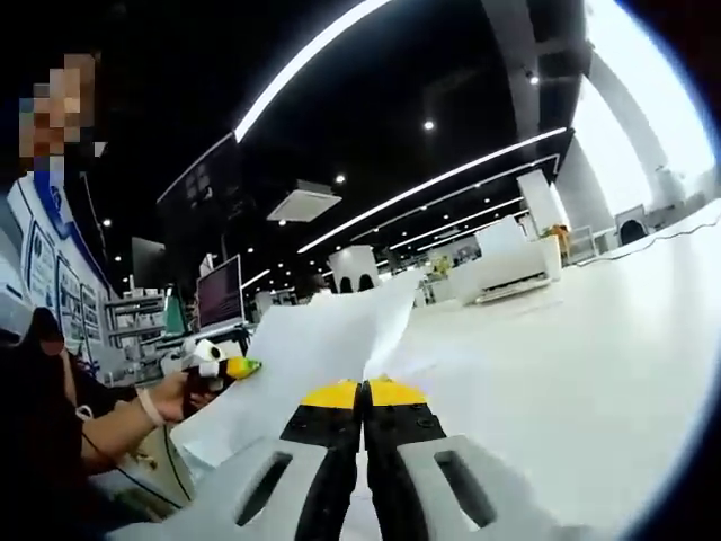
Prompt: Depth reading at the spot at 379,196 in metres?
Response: 4.541 m

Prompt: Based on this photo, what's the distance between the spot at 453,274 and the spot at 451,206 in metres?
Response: 5.219 m

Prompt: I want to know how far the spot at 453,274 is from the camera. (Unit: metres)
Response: 0.787 m

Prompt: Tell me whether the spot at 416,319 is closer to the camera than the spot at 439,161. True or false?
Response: true

